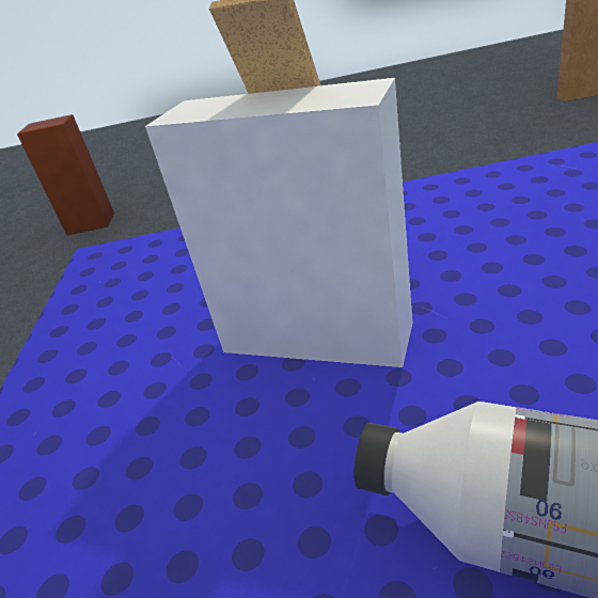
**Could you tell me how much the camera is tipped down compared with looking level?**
34 degrees

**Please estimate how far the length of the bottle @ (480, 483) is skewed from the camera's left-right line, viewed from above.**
23 degrees

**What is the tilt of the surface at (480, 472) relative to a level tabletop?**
30 degrees

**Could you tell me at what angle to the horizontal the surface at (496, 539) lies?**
71 degrees

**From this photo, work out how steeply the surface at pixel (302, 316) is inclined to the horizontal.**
90 degrees

